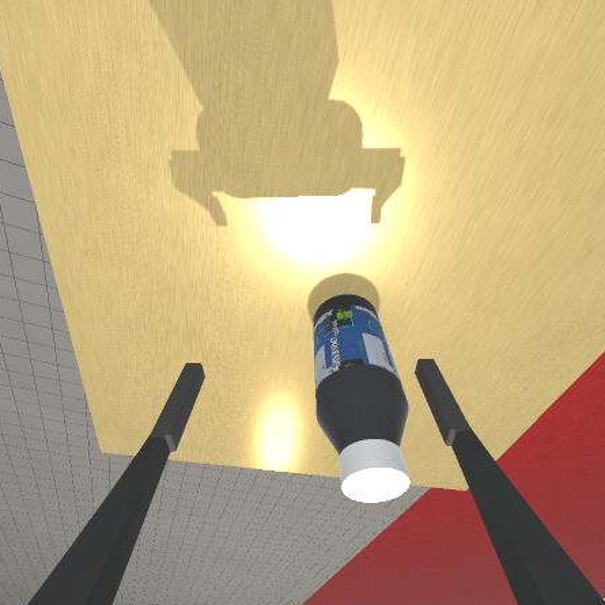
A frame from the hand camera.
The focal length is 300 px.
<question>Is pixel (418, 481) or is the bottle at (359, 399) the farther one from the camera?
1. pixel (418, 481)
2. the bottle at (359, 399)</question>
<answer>1</answer>
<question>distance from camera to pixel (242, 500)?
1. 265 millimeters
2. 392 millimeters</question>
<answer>2</answer>
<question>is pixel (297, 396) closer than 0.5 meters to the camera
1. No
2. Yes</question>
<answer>2</answer>
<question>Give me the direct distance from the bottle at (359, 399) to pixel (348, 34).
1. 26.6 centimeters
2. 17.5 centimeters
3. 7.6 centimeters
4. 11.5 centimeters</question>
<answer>2</answer>
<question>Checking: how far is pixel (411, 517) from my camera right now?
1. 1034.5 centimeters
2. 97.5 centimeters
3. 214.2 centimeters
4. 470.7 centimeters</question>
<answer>3</answer>
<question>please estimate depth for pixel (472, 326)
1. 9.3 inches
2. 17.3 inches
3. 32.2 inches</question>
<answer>1</answer>
